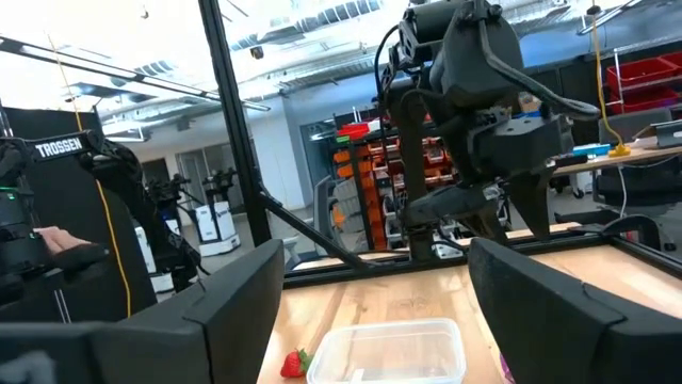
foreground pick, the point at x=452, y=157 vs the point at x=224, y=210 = The point at x=452, y=157.
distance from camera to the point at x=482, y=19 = 0.9 feet.
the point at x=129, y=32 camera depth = 10.5 feet.
